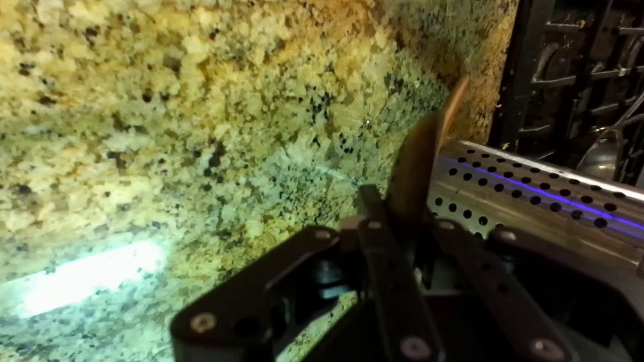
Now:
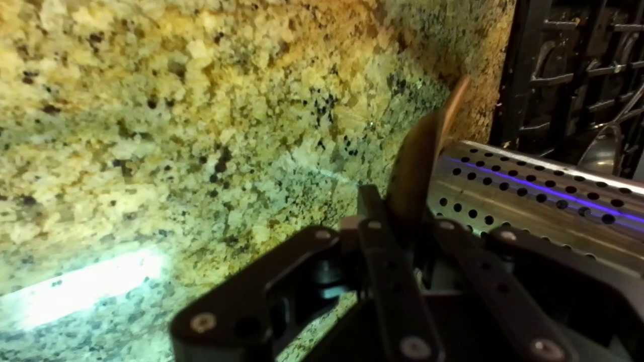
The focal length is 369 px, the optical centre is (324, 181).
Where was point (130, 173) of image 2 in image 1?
[124, 165]
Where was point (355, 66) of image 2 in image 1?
[352, 64]
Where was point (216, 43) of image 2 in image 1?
[212, 39]
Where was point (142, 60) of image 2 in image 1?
[137, 54]
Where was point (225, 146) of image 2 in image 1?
[219, 140]
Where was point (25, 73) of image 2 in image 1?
[21, 65]
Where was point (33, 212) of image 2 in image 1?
[28, 201]
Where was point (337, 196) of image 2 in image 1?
[332, 193]
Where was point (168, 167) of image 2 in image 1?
[162, 160]
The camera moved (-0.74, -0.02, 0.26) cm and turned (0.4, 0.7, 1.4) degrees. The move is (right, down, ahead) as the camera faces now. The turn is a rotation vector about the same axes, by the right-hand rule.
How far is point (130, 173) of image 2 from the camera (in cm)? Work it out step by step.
Match in image 1: (124, 165)
Lens distortion: small
Corrected for the turn = (124, 165) rotated by (-0.4, -0.7, -1.4) degrees = (118, 172)
Disparity in x = 118 − 130 = -12 px
Pixels from centre = 118 − 324 = -206 px
Depth = (focal length × move right − pixels from centre × move ahead) / disparity = (369 × (-0.74) − (-206) × 0.26) / (-12) = (-273.06 − (-53.56)) / (-12) = -219.5 / (-12) = 18.3 cm
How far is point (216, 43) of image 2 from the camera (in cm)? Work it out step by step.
Match in image 1: (212, 39)
Lens distortion: small
Corrected for the turn = (212, 39) rotated by (-0.4, -0.7, -1.4) degrees = (204, 44)
Disparity in x = 204 − 216 = -12 px
Pixels from centre = 204 − 324 = -120 px
Depth = (focal length × move right − pixels from centre × move ahead) / disparity = (369 × (-0.74) − (-120) × 0.26) / (-12) = (-273.06 − (-31.2)) / (-12) = -241.86 / (-12) = 20.2 cm
